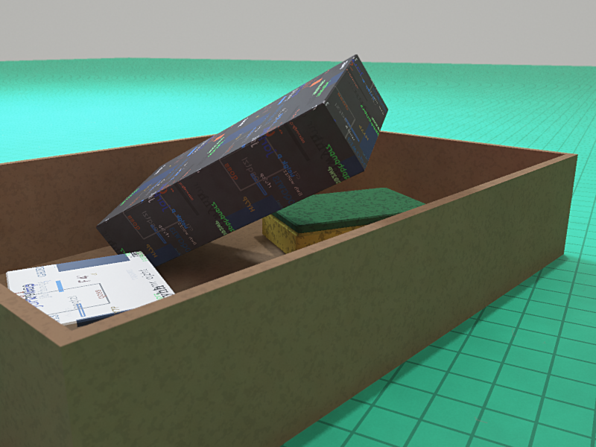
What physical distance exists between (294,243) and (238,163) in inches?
3.96

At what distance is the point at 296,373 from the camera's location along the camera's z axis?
0.747ft

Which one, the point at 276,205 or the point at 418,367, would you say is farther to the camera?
the point at 276,205

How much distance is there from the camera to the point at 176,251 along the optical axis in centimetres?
36.8

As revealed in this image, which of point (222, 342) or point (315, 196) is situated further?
point (315, 196)

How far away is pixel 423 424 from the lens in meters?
0.243

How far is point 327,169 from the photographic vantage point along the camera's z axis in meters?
0.310

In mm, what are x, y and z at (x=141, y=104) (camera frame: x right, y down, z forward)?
(-392, -299, 1485)

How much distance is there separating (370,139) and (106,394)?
21.2 centimetres

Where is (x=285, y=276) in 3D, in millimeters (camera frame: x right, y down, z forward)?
(-4, 19, 212)

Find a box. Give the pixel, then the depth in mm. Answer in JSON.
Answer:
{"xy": [253, 167], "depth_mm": 322}

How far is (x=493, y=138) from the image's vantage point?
96.8 cm

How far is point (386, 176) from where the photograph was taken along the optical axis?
1.730 ft

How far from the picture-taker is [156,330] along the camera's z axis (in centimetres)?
17.4

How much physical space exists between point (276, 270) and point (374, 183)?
0.344 metres

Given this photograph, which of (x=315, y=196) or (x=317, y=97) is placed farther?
(x=315, y=196)

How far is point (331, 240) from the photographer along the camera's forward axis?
0.769 feet

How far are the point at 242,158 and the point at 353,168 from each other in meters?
0.061
